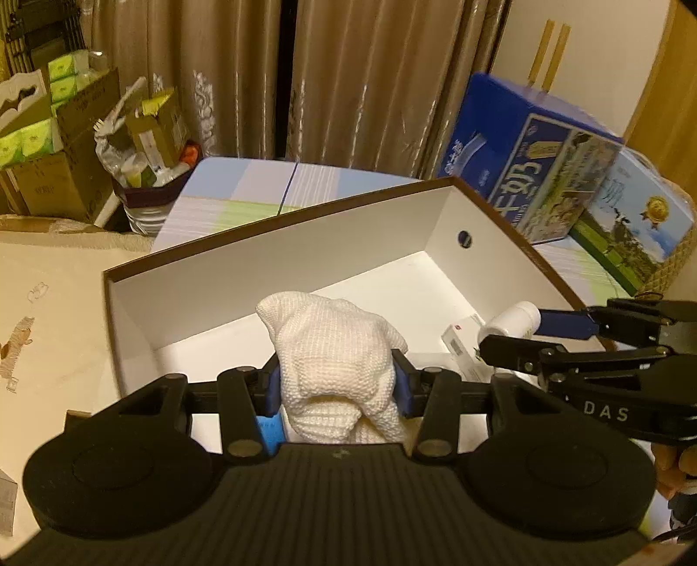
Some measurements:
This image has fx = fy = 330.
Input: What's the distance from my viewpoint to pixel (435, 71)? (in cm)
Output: 106.6 centimetres.
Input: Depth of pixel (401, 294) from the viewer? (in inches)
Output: 14.3 inches, roughly.
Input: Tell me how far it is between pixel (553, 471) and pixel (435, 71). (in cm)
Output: I get 137.1 centimetres.
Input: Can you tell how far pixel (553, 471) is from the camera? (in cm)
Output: I'd estimate 4.4 centimetres.
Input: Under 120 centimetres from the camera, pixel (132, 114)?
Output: yes
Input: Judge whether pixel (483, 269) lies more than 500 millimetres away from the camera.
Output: no
